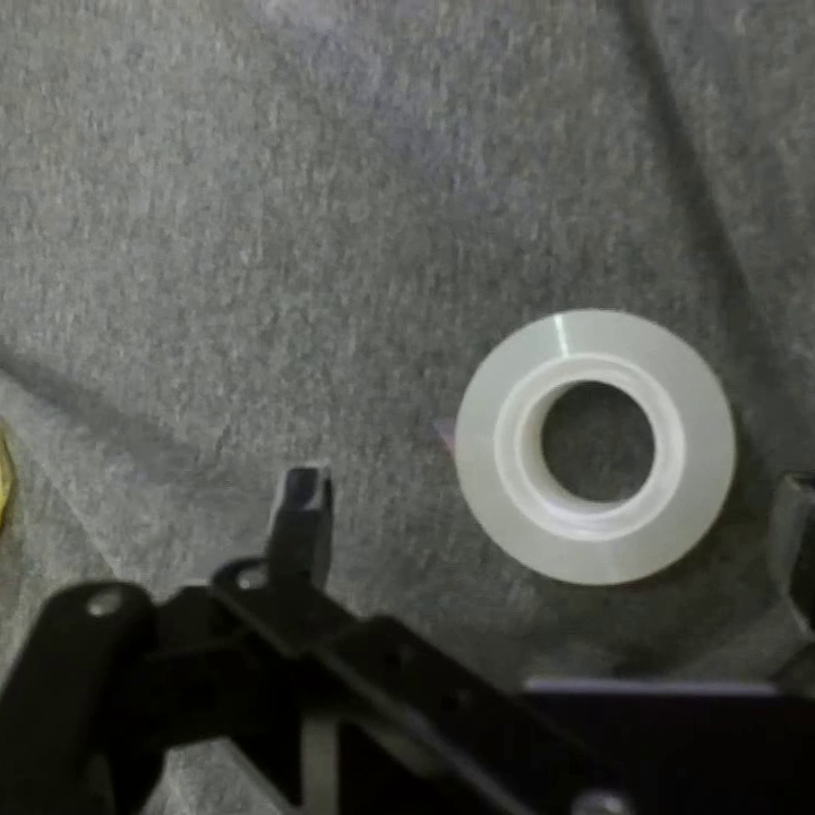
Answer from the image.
In camera coordinates, the small white tape roll located at x=588, y=541 has a depth of 7.2 in.
To grasp the small white tape roll located at x=588, y=541, the gripper must open about 2.4 in.
